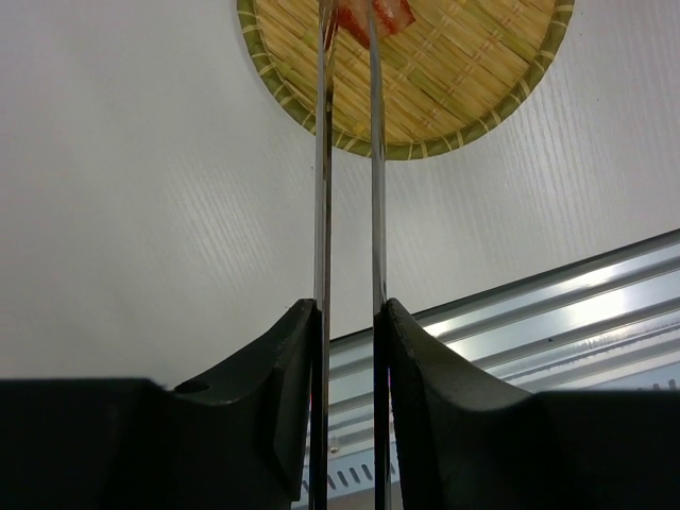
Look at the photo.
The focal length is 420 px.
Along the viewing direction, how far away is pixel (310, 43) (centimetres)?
23.4
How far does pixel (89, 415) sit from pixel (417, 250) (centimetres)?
25.9
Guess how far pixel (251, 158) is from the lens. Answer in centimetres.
27.0
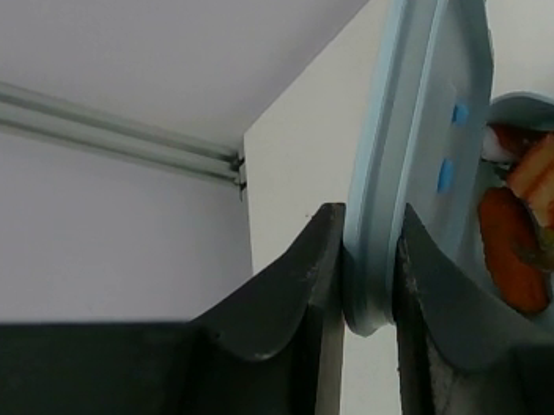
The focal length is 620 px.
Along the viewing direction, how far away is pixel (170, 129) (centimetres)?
63.0
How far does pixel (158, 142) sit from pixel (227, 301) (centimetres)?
55.4
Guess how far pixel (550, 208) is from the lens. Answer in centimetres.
26.2
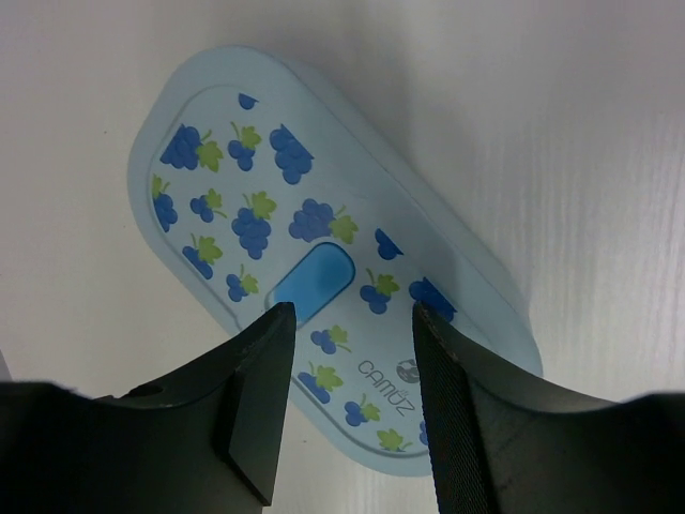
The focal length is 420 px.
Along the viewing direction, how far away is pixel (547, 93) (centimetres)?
15.7
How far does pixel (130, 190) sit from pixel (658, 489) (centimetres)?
19.7
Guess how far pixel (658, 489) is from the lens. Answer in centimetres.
3.4
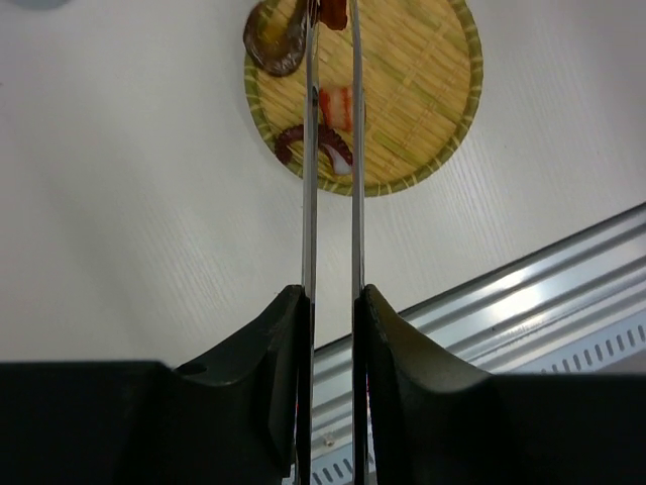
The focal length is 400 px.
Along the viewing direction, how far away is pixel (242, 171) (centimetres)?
32.0
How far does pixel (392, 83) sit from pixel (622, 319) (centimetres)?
30.4
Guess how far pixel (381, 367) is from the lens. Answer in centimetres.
7.5
